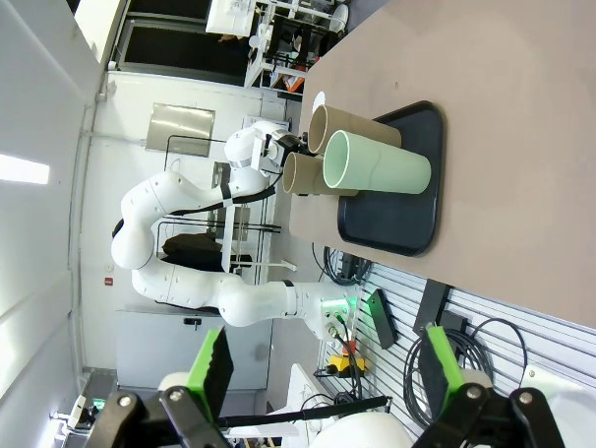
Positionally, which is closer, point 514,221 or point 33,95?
point 514,221

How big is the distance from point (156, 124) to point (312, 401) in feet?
13.15

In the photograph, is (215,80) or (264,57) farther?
(215,80)

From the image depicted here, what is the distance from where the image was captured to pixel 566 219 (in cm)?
30.8

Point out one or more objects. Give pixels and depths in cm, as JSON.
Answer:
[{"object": "table", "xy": [520, 107], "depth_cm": 37.1}]

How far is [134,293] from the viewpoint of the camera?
4169 mm

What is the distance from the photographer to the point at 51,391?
2.87 m

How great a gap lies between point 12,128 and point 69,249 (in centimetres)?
198.7

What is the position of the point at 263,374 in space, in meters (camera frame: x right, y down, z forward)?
(-0.482, 2.041, 4.480)

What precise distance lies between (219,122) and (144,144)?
1.01 metres

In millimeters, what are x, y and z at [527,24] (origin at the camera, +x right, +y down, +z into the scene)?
(304, -271, 345)

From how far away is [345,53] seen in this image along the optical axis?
88.9 cm

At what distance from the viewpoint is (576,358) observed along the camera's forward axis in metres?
0.37

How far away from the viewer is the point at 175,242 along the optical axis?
12.996 ft

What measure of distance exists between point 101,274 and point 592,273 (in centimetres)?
472.5

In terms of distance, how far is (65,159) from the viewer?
317.8cm

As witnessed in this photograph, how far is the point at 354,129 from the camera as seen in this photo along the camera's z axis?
581 mm

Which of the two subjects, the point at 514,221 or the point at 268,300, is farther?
the point at 268,300
